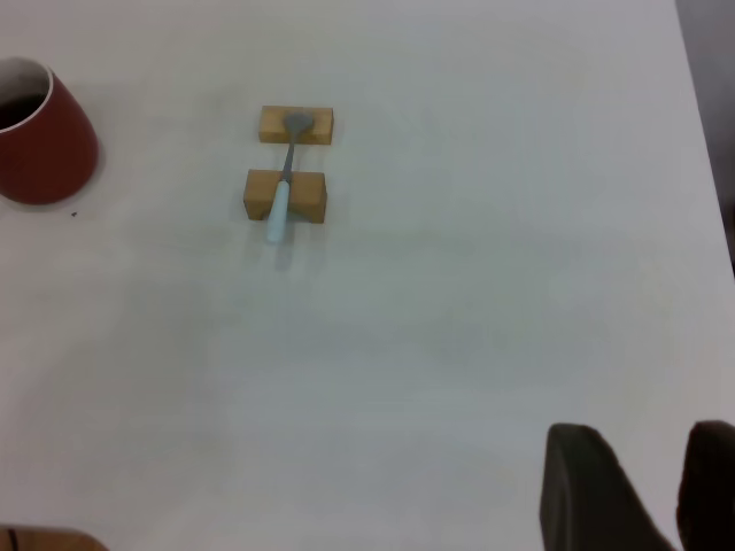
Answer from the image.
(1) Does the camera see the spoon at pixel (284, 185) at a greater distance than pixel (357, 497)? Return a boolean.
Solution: true
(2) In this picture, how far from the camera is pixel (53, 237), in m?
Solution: 0.554 m
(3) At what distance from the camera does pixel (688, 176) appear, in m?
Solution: 0.576 m
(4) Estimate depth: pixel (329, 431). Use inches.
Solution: 18.6 in
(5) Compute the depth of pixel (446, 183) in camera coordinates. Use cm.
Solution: 57.7 cm
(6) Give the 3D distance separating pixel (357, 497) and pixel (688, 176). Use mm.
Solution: 373 mm
